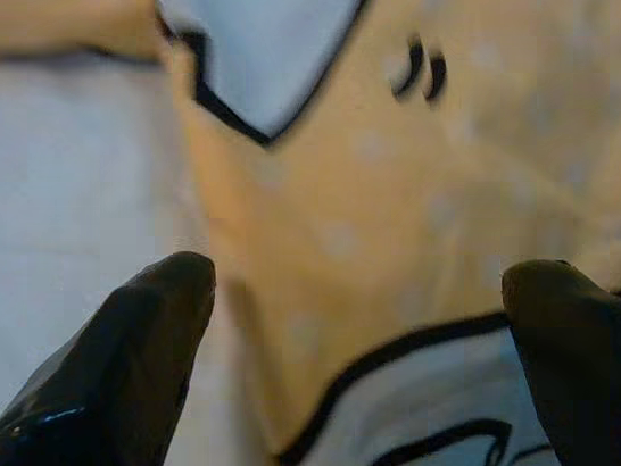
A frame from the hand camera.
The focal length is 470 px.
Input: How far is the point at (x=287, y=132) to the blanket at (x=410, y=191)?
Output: approx. 4.0 cm
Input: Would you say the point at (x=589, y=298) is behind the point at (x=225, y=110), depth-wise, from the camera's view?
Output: no
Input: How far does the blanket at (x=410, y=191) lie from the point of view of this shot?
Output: approx. 13.4 cm
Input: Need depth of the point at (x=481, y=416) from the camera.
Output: approx. 14.6 cm
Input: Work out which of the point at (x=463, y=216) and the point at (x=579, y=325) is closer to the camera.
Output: the point at (x=579, y=325)
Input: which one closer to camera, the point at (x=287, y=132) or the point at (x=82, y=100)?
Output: the point at (x=287, y=132)
